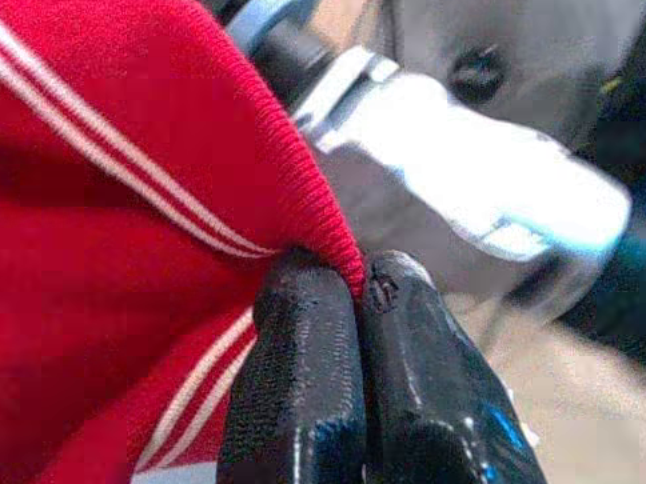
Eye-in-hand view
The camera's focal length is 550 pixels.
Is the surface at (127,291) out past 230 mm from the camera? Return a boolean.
False
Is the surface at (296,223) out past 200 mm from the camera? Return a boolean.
False
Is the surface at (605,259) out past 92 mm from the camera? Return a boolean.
True
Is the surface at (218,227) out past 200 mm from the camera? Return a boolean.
False
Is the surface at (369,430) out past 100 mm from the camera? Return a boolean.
False
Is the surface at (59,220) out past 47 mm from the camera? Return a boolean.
True
